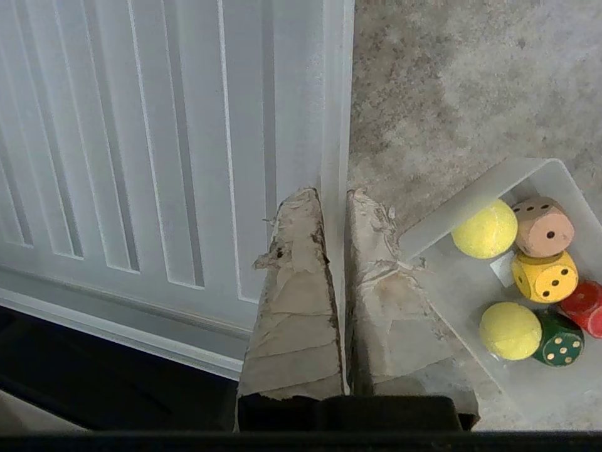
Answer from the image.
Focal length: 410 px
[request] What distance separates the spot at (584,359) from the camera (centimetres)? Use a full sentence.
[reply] The depth of the spot at (584,359) is 46.2 cm.
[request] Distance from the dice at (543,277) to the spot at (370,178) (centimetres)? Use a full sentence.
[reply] The spot at (370,178) and the dice at (543,277) sit about 20.6 cm from each other.
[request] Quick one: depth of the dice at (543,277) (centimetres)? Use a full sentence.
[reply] Relative to the camera, the dice at (543,277) sits at a depth of 41.6 cm.
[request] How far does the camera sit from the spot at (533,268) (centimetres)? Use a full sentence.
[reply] Looking through the camera, the spot at (533,268) is about 42.0 cm away.
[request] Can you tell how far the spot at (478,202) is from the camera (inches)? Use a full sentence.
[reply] The spot at (478,202) sits 15.1 in from the camera.
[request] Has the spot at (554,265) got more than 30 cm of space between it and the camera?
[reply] yes
